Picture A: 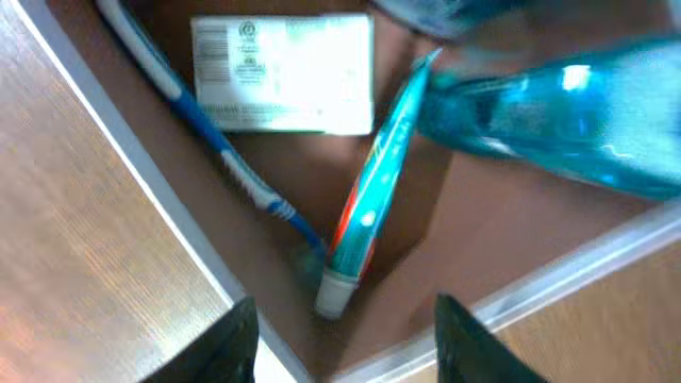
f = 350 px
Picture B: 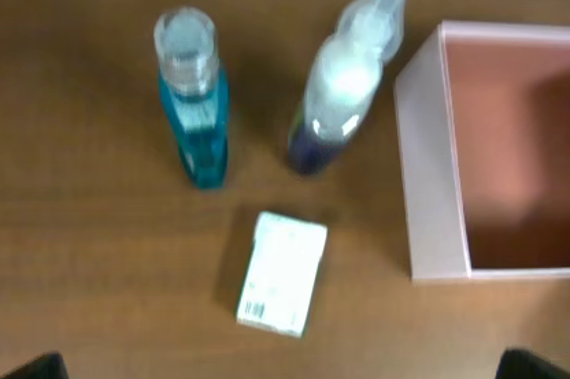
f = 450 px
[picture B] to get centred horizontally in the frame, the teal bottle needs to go right.
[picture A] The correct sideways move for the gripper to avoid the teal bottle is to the left.
